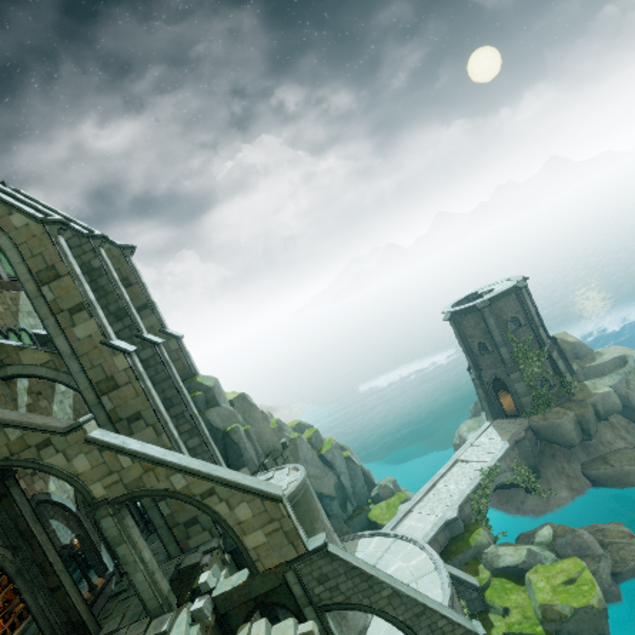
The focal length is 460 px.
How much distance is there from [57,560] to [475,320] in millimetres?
30936

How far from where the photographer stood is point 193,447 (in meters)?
24.4

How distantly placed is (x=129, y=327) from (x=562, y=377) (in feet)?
103

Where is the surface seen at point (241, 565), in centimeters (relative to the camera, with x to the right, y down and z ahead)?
(-344, 1140, 2039)

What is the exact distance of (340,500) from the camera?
33422 millimetres

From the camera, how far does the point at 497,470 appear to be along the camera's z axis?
101 feet

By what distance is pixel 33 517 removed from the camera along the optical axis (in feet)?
53.7

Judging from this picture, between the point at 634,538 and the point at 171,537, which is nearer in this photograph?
the point at 171,537

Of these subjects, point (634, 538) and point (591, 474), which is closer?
point (634, 538)

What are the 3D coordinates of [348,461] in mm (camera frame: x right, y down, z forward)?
(2500, 11478, 35581)

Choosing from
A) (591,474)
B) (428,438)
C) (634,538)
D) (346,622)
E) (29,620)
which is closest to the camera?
(29,620)

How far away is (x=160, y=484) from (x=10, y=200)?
1361 cm

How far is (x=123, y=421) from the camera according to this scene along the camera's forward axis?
789 inches

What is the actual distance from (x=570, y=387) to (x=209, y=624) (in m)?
30.9

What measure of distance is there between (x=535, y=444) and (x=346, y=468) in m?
14.5

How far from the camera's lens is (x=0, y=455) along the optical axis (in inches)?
618

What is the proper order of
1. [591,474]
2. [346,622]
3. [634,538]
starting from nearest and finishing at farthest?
[346,622]
[634,538]
[591,474]

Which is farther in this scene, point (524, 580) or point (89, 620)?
point (524, 580)

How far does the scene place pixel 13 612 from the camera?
62.3ft

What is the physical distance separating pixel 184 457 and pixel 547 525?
936 inches

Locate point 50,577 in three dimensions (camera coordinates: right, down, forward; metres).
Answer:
(-9.65, 9.45, 16.14)

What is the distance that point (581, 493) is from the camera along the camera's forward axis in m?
32.0

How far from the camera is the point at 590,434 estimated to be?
1305 inches
